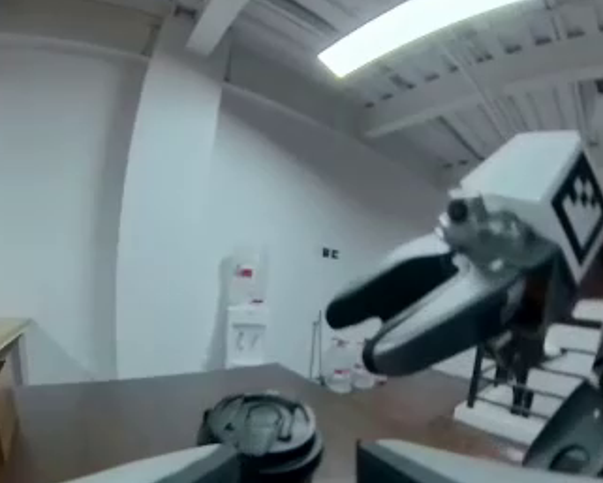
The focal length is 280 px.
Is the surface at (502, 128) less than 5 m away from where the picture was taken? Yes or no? Yes
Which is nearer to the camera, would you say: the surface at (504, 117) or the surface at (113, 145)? The surface at (113, 145), by the look of it.
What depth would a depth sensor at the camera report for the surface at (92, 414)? Its depth is about 0.41 m.
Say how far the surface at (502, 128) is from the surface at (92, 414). I get 3.90 m.
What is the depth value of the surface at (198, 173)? Maybe 1.80 m.
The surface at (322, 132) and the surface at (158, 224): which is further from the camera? I think the surface at (322, 132).
